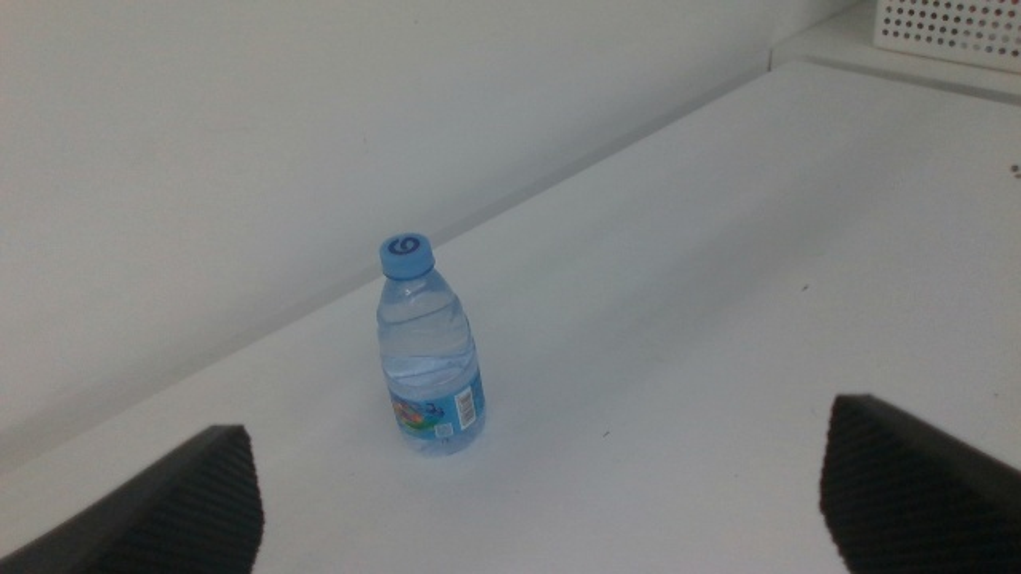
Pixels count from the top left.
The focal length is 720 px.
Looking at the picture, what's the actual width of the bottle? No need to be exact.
around 6 cm
